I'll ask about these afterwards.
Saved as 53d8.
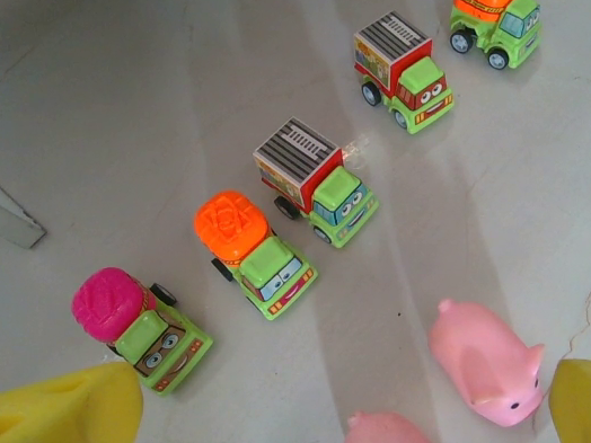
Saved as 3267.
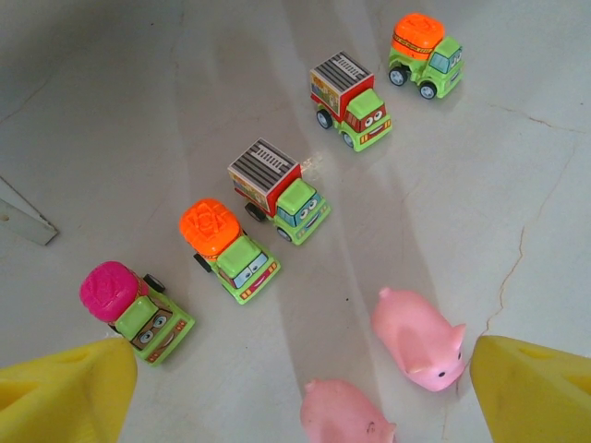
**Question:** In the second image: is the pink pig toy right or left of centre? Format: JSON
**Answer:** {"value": "right"}

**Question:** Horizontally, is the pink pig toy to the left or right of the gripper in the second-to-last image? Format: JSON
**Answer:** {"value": "right"}

